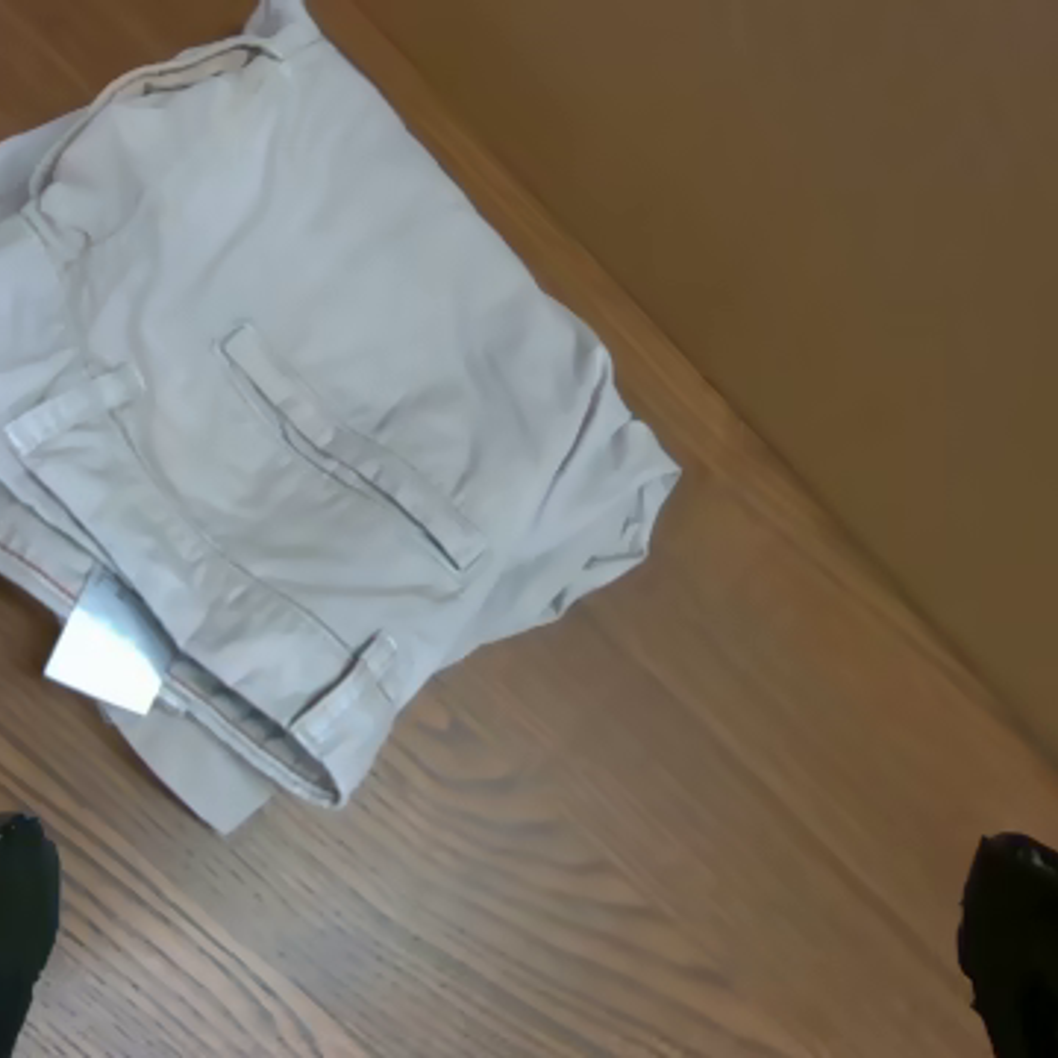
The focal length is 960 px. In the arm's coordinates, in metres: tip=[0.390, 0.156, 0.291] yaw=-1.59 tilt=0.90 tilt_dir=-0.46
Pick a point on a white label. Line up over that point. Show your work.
White label: at (107, 653)
Spot straight below the gripper: (112, 857)
Error right in the picture ~ -0.016 m
Error up in the picture ~ 0.066 m
Picture right, in the arm's axes = (cos(yaw), sin(yaw)) = (cos(-1.59), sin(-1.59)) = (-0.019, -1.000)
Picture up, in the arm's axes = (-sin(yaw), cos(yaw)) = (1.000, -0.019)
Move = error right * picture right + error up * picture up = -0.016 * (-0.019, -1.000) + 0.066 * (1.000, -0.019) = (0.066, 0.015) m
Target = tip + move = (0.390, 0.156) + (0.066, 0.015) = (0.456, 0.171) m
Length of the move = sqrt(0.066**2 + 0.015**2) = 0.068 m
Already lined up (within 0.02 m)? 0.068 >= 0.02, so no
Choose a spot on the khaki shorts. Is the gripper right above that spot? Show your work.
Khaki shorts: at (248, 442)
Spot straight below the gripper: (112, 857)
Error right in the picture ~ 0.024 m
Error up in the picture ~ 0.155 m
Picture right, in the arm's axes = (cos(yaw), sin(yaw)) = (cos(-1.59), sin(-1.59)) = (-0.019, -1.000)
Picture up, in the arm's axes = (-sin(yaw), cos(yaw)) = (1.000, -0.019)
Move = error right * picture right + error up * picture up = 0.024 * (-0.019, -1.000) + 0.155 * (1.000, -0.019) = (0.155, -0.027) m
Target = tip + move = (0.390, 0.156) + (0.155, -0.027) = (0.545, 0.129) m
Length of the move = sqrt(0.155**2 + (-0.027)**2) = 0.157 m
Lined up (within 0.02 m)? 0.157 >= 0.02, so no
